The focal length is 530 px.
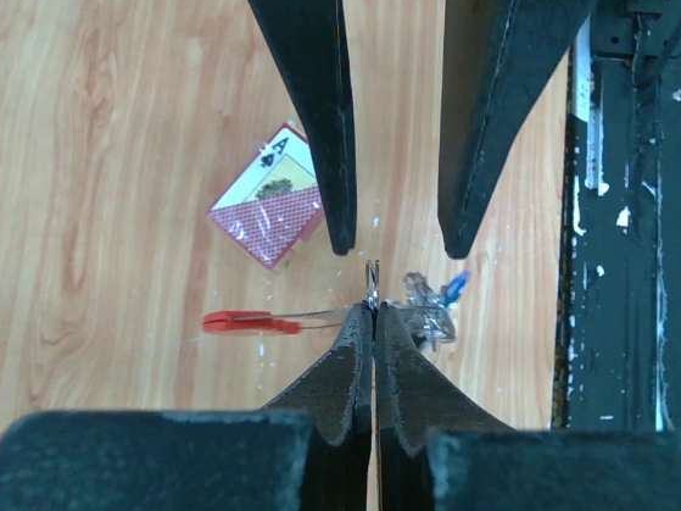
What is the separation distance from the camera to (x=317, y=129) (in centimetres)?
10.7

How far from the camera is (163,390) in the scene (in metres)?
0.392

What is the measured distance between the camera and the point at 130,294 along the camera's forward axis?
404 millimetres

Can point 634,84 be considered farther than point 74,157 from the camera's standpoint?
No

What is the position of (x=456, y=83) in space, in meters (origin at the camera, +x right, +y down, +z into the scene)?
(0.027, -0.040, 0.120)

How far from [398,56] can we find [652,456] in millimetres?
415

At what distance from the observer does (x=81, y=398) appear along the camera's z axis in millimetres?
396

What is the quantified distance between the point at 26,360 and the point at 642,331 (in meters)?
0.453

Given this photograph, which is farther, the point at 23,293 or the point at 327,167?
the point at 23,293

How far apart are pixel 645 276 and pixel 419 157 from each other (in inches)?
7.41

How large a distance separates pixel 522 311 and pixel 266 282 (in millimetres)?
189

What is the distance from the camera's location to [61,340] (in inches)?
15.88

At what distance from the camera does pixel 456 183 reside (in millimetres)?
120

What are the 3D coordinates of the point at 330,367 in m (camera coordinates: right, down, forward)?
(-0.002, 0.021, 0.099)

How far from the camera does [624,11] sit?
1.281 feet

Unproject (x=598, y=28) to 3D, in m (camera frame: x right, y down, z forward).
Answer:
(0.202, -0.177, 0.395)

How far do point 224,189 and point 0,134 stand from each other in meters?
0.186

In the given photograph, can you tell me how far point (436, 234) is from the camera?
1.276 ft

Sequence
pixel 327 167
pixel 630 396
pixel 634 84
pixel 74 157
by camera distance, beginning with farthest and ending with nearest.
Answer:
pixel 74 157, pixel 634 84, pixel 630 396, pixel 327 167

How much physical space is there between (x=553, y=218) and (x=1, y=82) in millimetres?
446

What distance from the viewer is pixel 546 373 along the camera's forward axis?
36.8 centimetres

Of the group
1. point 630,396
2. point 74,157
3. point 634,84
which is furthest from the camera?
point 74,157

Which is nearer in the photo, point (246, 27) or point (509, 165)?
point (509, 165)
